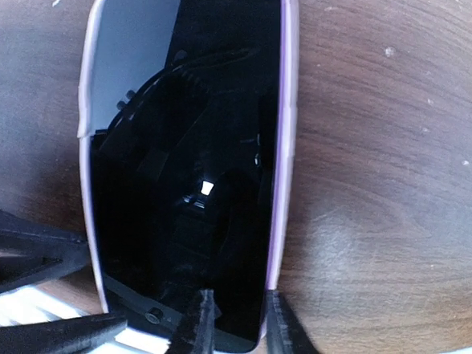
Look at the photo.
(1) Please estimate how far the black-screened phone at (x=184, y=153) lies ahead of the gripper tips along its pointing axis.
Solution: To be level with the black-screened phone at (x=184, y=153), the gripper must still advance 0.8 in.
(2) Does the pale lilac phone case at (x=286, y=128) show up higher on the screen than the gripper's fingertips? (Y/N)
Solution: Y.
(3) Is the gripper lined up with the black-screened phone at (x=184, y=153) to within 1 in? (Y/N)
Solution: N.
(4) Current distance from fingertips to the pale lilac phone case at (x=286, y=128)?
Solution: The separation between the fingertips and the pale lilac phone case at (x=286, y=128) measures 2.6 in.
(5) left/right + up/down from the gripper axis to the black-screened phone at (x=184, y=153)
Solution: Aligning the claw with the black-screened phone at (x=184, y=153) in the gripper's frame takes 0.8 in to the left and 2.1 in up.
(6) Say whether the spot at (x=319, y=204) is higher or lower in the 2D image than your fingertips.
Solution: The spot at (x=319, y=204) is higher in the 2D image.
